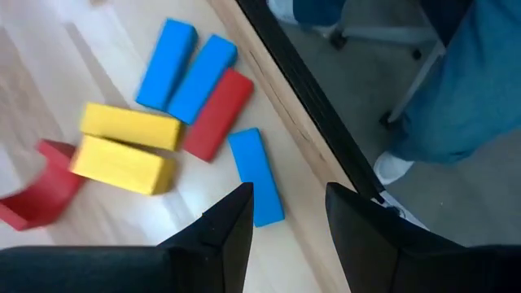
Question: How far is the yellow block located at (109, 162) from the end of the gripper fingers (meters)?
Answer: 0.143

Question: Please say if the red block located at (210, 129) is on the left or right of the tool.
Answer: left

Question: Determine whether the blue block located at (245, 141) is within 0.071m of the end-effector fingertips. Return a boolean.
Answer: False

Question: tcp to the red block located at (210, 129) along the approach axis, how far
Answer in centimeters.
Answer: 10.5

